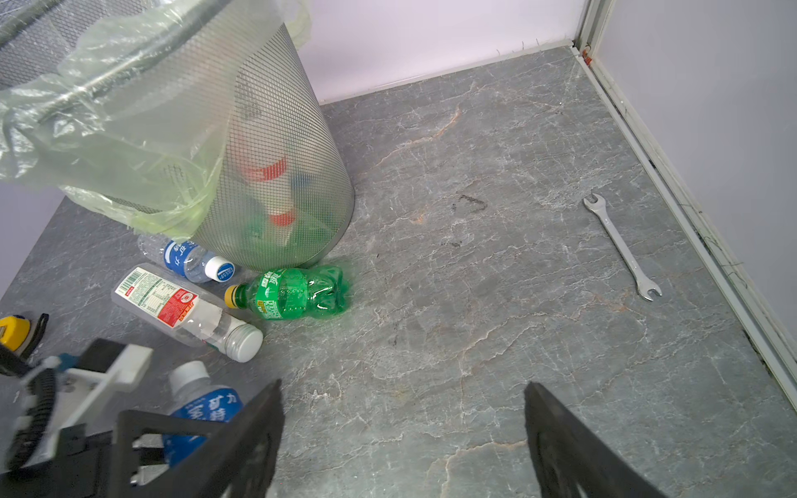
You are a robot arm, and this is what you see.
Input: Would you disagree or agree with calling it a mistake to say the green bottle at (289,293) is left of the gripper from the camera's view?
Output: Disagree
Input: If the gripper moved sideways into the green bottle at (289,293), which side of the gripper, left or right, would lead into the contact, as the camera sees it?
Output: Left
